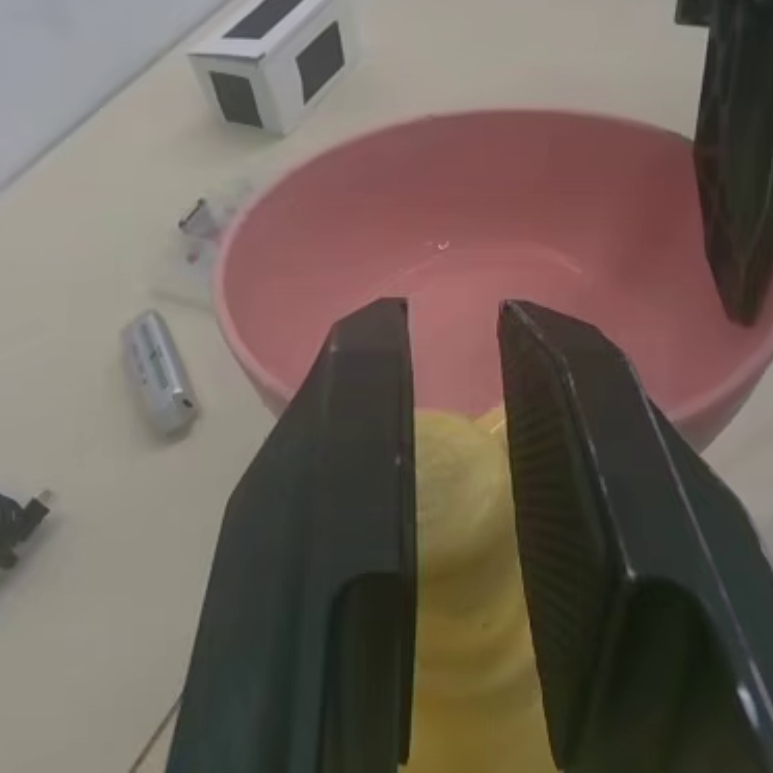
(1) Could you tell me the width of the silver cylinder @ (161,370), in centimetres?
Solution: 3 centimetres
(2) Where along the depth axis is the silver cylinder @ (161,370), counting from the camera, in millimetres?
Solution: I'd say 383 millimetres.
